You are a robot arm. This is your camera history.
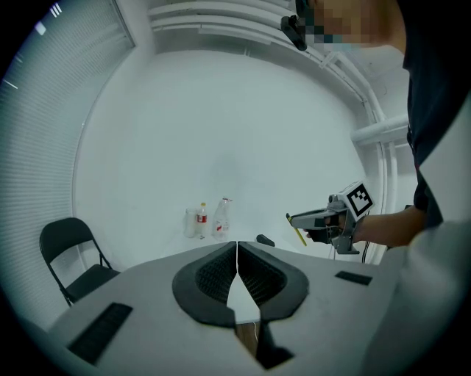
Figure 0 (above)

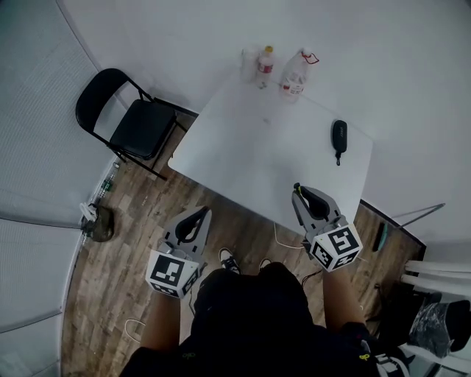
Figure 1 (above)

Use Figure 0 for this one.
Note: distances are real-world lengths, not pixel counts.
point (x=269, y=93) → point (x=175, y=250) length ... 150.3 centimetres
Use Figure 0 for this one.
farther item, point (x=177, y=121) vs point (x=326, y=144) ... Point (x=326, y=144)
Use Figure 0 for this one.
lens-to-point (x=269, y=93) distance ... 89.3 centimetres
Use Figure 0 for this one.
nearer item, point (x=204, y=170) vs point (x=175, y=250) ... Point (x=175, y=250)
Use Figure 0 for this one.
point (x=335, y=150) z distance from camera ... 104.3 centimetres
